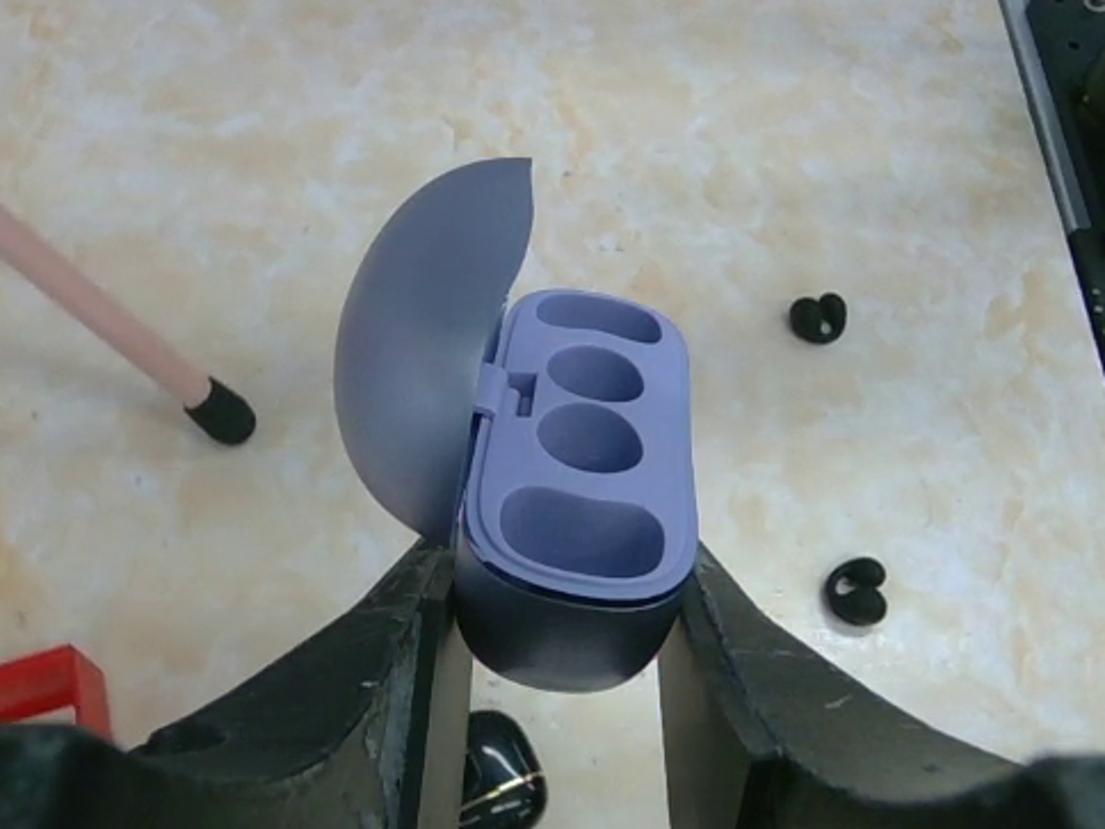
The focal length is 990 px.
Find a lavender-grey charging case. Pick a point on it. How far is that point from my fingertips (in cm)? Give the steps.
Where the fingertips would meet: at (561, 560), depth ≈ 14.9 cm
Lavender-grey charging case: at (514, 421), depth ≈ 12.0 cm
Ahead = object depth - fingertip depth = 12.0 - 14.9 = -2.9 cm
Right of the fingertips ≈ -0.6 cm
Down from the fingertips ≈ -2.1 cm
Total distance = sqrt(ahead^2 + right^2 + down^2) = sqrt((-2.9)^2 + (-0.6)^2 + (-2.1)^2) = 3.6 cm
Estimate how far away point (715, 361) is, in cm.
43.4
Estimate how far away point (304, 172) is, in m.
0.474
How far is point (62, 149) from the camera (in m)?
0.472
